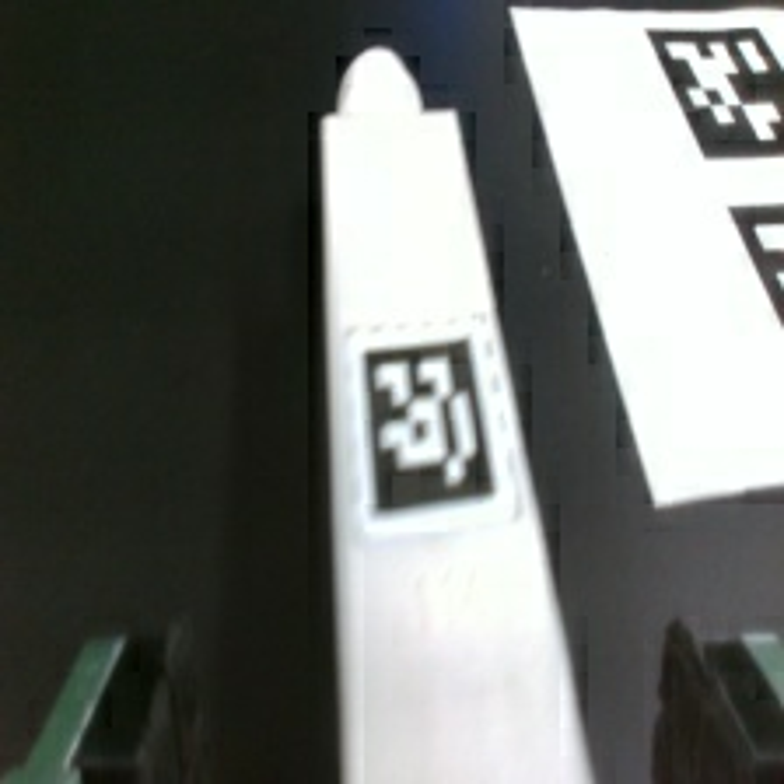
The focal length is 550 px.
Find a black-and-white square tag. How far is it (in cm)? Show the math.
Pixel: (425, 421)
Endpoints: (374, 431), (482, 418)
Size in the image = √((482 − 374)² + (431 − 418)²) = 109 px
Real size ≈ 1.8 cm
Depth = focal length × real size ÷ size in the image = 550 × 1.8 ÷ 109 = 9.1 cm
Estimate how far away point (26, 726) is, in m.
0.10
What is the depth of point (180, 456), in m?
0.13
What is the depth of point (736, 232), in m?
0.17
